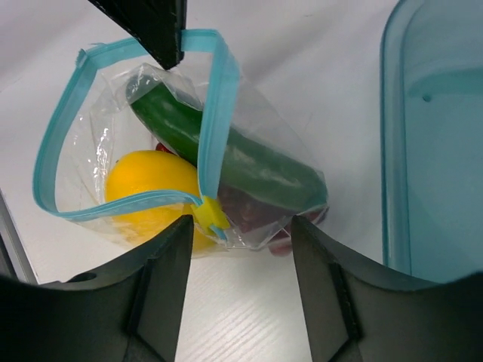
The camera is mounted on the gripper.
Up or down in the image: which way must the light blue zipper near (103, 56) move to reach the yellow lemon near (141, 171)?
down

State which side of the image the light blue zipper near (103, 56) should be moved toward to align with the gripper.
right

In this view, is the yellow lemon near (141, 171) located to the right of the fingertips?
no

